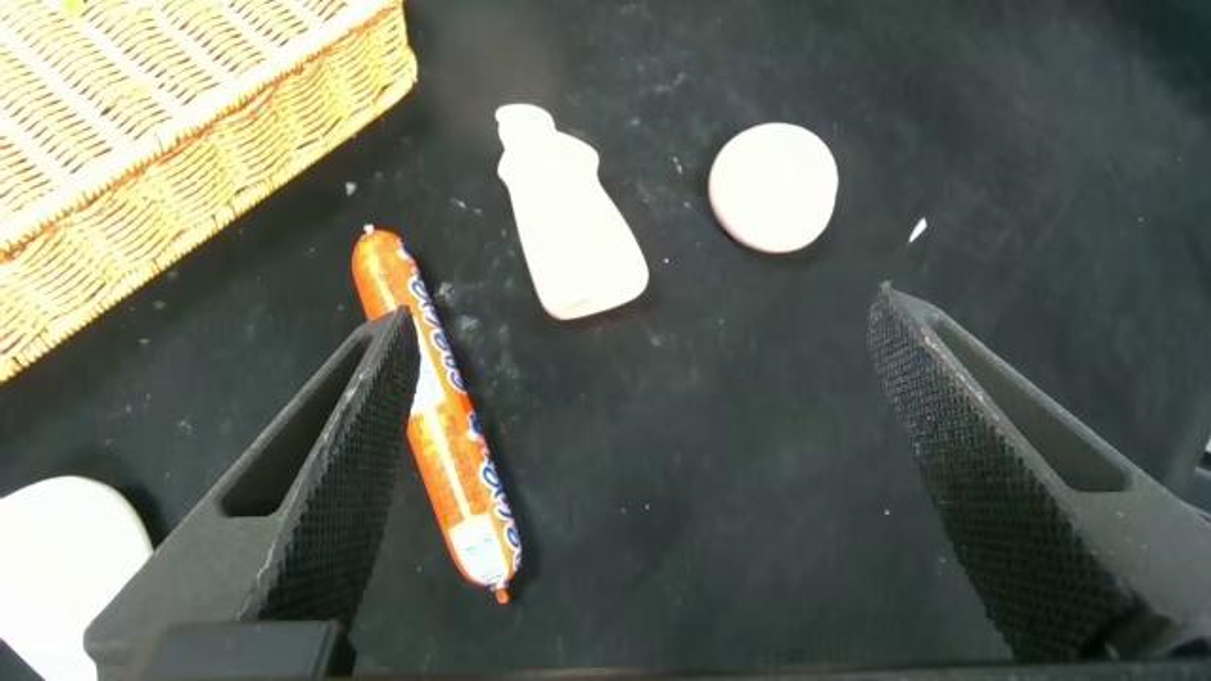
> If someone slid the pale round bun over to the orange sausage, would it travel up or down in the frame? Format: JSON
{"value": "down"}
> Is the pink bottle to the left or right of the pale round bun in the image? Format: JSON
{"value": "left"}
> Where the orange sausage is the reference, is the pale round bun right or left of it in the photo? Format: JSON
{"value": "right"}
> is the pink bottle down or up from the orange sausage in the frame
Format: JSON
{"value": "up"}
> Does the pale round bun measure less than 6 inches in width? Format: JSON
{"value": true}
